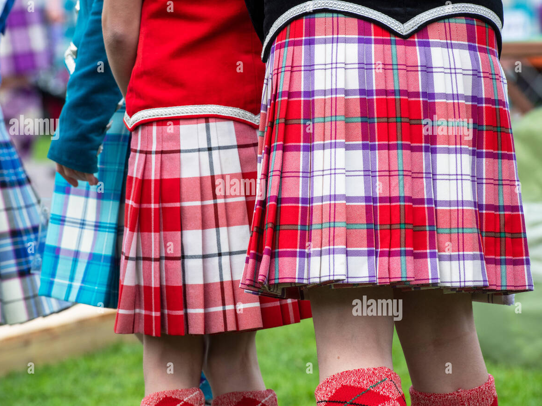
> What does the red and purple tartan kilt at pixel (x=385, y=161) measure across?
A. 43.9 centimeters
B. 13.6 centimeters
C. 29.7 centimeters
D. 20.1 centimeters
A
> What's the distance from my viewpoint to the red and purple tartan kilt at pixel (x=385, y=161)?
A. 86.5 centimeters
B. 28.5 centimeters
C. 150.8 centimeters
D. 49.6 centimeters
C
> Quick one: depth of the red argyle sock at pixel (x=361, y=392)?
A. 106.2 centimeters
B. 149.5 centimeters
B
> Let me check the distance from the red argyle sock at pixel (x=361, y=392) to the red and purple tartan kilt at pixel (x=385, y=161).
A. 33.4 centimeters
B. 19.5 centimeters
A
